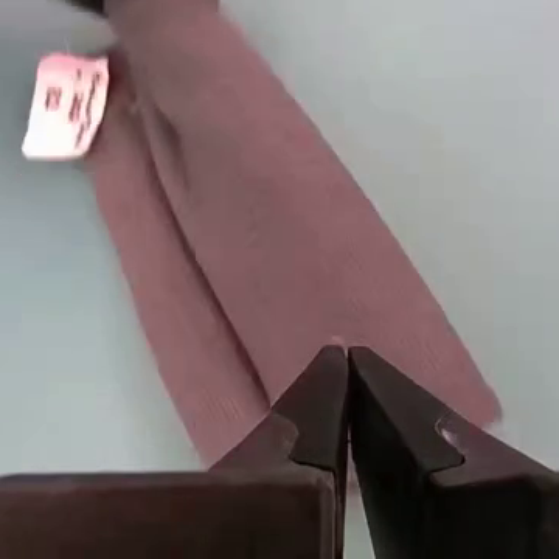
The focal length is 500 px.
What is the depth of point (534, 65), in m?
0.24
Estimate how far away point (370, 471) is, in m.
0.08
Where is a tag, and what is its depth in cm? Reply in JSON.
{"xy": [72, 78], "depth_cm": 21.3}
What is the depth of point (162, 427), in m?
0.19
